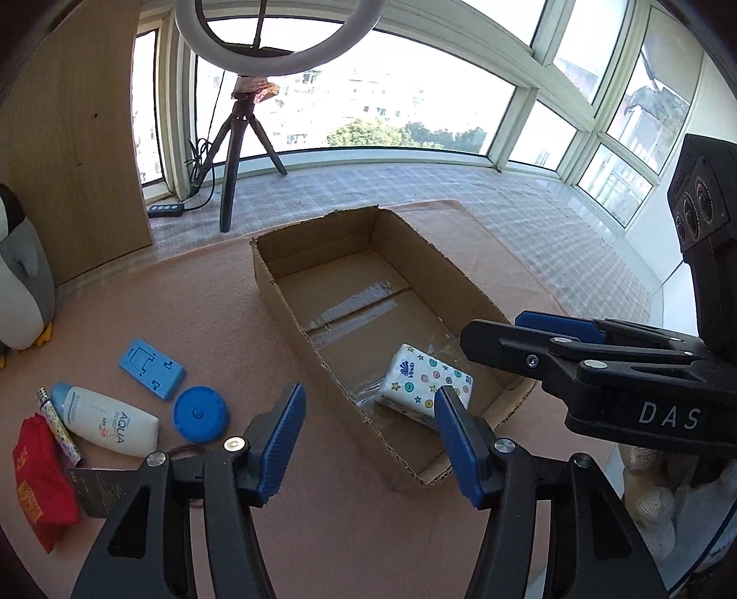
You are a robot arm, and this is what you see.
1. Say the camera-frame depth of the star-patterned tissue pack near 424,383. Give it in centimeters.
roughly 22.4cm
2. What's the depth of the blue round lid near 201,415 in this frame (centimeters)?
roughly 18.9cm
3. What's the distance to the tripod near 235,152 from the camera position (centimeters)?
roughly 30.3cm
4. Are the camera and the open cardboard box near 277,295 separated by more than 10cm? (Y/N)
Y
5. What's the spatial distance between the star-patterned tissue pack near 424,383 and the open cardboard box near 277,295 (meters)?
roughly 0.139m
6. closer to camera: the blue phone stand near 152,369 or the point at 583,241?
the blue phone stand near 152,369
